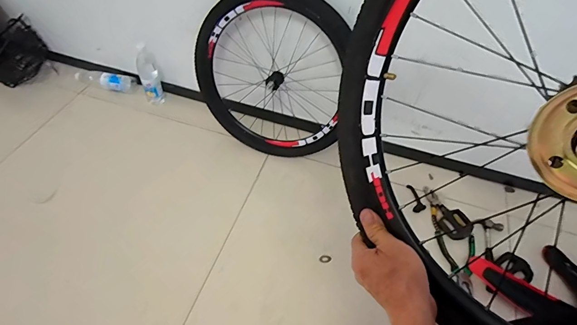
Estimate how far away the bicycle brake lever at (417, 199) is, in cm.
113.5
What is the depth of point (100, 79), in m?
1.31
